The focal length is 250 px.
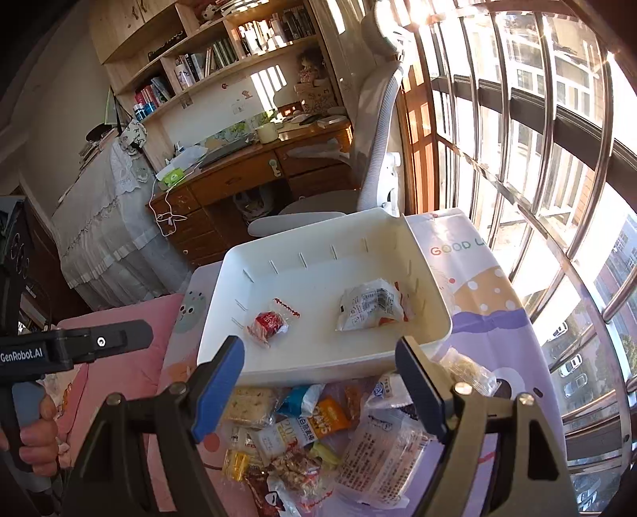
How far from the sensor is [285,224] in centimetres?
53.8

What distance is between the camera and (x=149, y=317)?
2.356 feet

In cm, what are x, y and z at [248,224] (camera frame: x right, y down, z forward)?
(-49.9, -34.8, 162.2)

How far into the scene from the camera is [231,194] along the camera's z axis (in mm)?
1119

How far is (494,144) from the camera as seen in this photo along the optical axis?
0.370 metres

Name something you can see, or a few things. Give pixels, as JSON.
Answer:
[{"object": "large clear-wrapped pack", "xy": [382, 453]}]

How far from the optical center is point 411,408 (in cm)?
23.8

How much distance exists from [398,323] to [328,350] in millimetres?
109

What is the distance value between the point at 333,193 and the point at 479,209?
625 millimetres

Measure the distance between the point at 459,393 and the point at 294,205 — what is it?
1.047 m

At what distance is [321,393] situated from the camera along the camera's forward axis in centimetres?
29.4

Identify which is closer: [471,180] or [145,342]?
[145,342]

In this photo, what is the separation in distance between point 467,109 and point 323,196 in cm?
70.1

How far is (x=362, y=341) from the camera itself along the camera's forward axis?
33.3cm

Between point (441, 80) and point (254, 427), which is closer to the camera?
point (254, 427)

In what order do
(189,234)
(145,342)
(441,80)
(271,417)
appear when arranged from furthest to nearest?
(189,234) > (441,80) > (271,417) > (145,342)

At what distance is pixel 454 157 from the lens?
584 millimetres

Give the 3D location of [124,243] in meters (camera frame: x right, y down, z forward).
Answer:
(-1.242, -0.196, 1.170)
